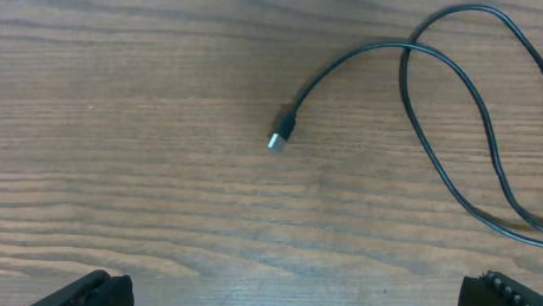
Say the depth of pixel <484, 238>. Use m. Tell me briefly.
I'd estimate 0.284 metres.
Say the depth of pixel <339, 43>. Use m. Tell me briefly.
I'd estimate 0.325 metres.
Say the depth of pixel <54, 21>. Use m. Tell me briefly.
I'd estimate 0.353 metres.
Say the depth of pixel <6, 286>. Use m. Tell me briefly.
I'd estimate 0.312 metres.
Say the depth of pixel <318, 238>. Use m. Tell me briefly.
I'd estimate 0.296 metres.
Say the depth of pixel <401, 193>. Use m. Tell me briefly.
I'd estimate 0.297 metres.
